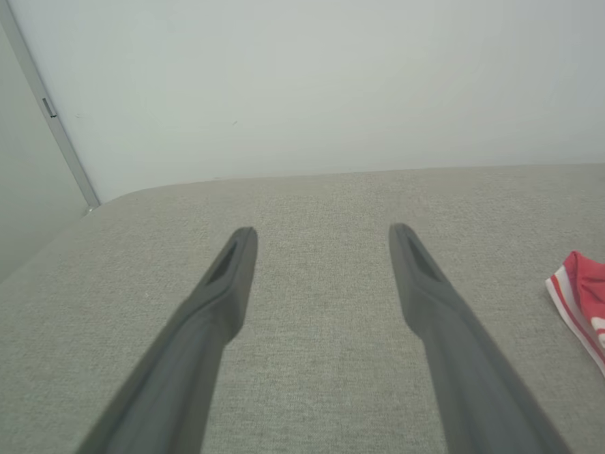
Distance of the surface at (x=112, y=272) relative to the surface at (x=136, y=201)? A string stretched from the surface at (x=136, y=201) to the surface at (x=112, y=272) would measure 178 millimetres.
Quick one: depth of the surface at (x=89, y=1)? The distance from the camera to the surface at (x=89, y=1) comes out to 565 millimetres.
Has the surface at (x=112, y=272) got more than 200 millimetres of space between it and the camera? Yep
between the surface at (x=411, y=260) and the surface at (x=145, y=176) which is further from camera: Measured from the camera, the farther of the surface at (x=411, y=260) and the surface at (x=145, y=176) is the surface at (x=145, y=176).
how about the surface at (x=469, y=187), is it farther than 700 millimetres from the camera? Nope
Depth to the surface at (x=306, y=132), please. The distance from the camera to the surface at (x=306, y=132) comes out to 637 millimetres.
